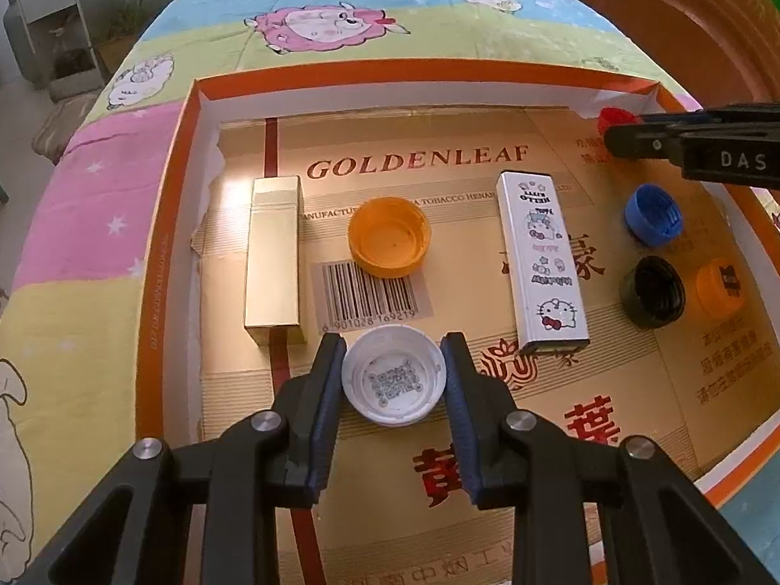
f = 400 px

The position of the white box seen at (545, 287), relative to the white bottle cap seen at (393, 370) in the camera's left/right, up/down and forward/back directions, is 2.1 inches to the right, 0.9 inches up and 0.7 inches forward.
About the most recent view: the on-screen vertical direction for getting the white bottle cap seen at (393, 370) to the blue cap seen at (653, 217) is up
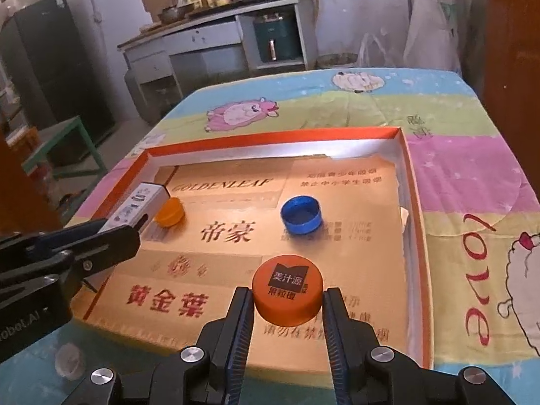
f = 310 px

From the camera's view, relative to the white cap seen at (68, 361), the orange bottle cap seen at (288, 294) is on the right.
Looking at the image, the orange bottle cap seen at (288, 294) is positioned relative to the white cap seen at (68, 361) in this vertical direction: up.
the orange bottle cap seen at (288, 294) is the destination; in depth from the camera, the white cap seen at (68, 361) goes closer
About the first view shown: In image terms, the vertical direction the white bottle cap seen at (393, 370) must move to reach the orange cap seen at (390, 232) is up.
